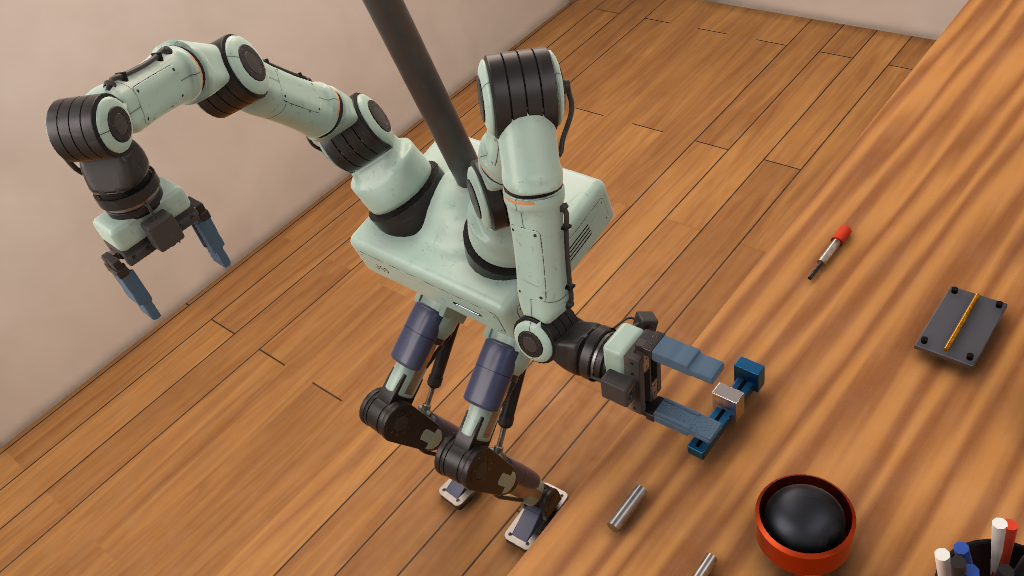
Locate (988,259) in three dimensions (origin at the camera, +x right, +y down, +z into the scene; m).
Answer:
(0.649, -0.039, 1.180)

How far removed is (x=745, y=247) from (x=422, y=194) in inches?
47.65

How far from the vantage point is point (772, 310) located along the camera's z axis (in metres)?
1.186

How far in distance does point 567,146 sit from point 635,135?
0.746 ft

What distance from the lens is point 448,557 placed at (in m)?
1.881

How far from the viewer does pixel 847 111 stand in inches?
108.24

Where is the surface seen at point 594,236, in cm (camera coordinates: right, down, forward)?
(14.2, -8.8, 148.8)

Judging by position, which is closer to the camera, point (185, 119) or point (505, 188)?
point (505, 188)

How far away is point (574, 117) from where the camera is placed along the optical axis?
3013 millimetres

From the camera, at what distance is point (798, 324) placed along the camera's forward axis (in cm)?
116.0

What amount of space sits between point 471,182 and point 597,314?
3.695 ft

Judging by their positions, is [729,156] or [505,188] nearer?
[505,188]

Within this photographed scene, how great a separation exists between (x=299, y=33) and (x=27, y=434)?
1398mm

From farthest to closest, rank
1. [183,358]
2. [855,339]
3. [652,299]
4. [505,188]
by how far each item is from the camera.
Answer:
[183,358] > [652,299] > [855,339] > [505,188]

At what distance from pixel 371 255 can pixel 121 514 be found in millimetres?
1110

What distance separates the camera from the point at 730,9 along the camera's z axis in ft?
10.980

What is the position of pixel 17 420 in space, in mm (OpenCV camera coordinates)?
(-1362, 365, 2386)

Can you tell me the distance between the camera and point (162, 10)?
7.576ft

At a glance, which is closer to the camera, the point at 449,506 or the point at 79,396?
the point at 449,506

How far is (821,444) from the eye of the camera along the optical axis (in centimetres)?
102.3

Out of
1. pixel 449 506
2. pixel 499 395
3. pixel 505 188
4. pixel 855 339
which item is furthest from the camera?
pixel 449 506

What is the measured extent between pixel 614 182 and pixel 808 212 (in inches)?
55.94

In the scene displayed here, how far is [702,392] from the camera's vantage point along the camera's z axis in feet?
3.640
